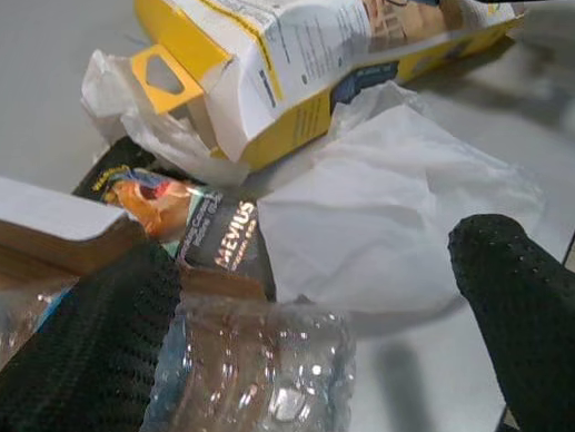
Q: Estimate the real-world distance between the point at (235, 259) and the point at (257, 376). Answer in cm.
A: 4 centimetres
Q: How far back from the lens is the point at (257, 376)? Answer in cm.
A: 13 centimetres
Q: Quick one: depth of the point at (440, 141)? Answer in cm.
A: 16 centimetres
